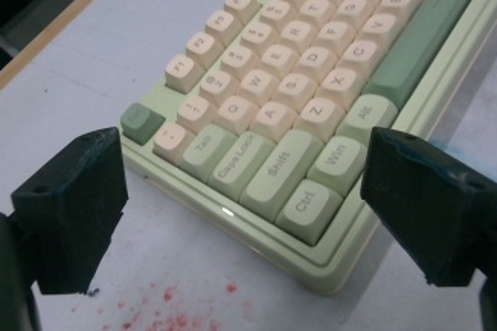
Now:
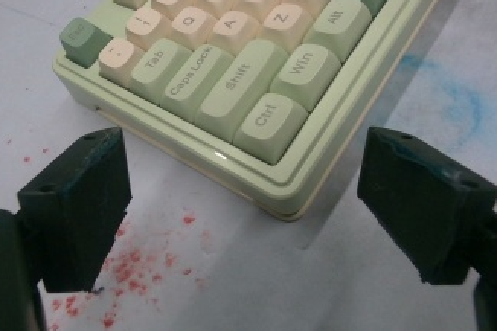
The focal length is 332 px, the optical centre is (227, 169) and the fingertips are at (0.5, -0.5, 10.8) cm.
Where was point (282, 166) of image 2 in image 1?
[320, 248]
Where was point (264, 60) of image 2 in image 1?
[302, 149]
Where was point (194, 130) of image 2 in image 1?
[239, 209]
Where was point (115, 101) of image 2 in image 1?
[167, 177]
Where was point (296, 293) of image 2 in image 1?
out of view
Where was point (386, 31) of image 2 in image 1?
[413, 121]
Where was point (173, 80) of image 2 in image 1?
[220, 163]
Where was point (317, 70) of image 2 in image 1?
[351, 162]
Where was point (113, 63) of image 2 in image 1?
[167, 145]
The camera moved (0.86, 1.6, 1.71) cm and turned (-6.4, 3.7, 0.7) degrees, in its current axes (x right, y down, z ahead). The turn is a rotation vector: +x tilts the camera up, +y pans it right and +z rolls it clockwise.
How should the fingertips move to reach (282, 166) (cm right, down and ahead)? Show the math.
Same point in image 1: (320, 248)
Lens distortion: small
Corrected for the turn = (320, 248) rotated by (6.4, -3.7, -0.7) degrees = (296, 208)
Parallax in y = 208 - 166 = 42 px
Pixels from centre = 208 - 169 = 39 px
Depth = (focal length * move down - pixels from centre * move ahead) / parallax = (332 * 1.6 - 39 * 1.71) / 42 = (531.2 - 66.69) / 42 = 464.51 / 42 = 11.1 cm
Right of the camera = (x - centre x) * depth / focal length = (282 - 227) * 11.1 / 332 = 1.8 cm
Down from the camera = (y - centre y) * depth / focal length = (166 - 169) * 11.1 / 332 = -0.1 cm
Offset = (right, down, depth) - fingertips = (1.8, -0.1, 11.1) - (0.5, -0.5, 10.8) = (1.3, 0.4, 0.3) cm
Is that point where the fingertips would close? yes
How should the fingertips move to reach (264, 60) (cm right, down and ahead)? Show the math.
Same point in image 1: (302, 149)
Lens distortion: small
Corrected for the turn = (302, 149) rotated by (6.4, -3.7, -0.7) degrees = (280, 111)
Parallax in y = 111 - 60 = 51 px
Pixels from centre = 111 - 169 = -58 px
Depth = (focal length * move down - pixels from centre * move ahead) / parallax = (332 * 1.6 - (-58) * 1.71) / 51 = (531.2 - (-99.18)) / 51 = 630.38 / 51 = 12.4 cm
Right of the camera = (x - centre x) * depth / focal length = (264 - 227) * 12.4 / 332 = 1.4 cm
Down from the camera = (y - centre y) * depth / focal length = (60 - 169) * 12.4 / 332 = -4.1 cm
Offset = (right, down, depth) - fingertips = (1.4, -4.1, 12.4) - (0.5, -0.5, 10.8) = (0.9, -3.6, 1.6) cm
Is that point where the fingertips would close? no
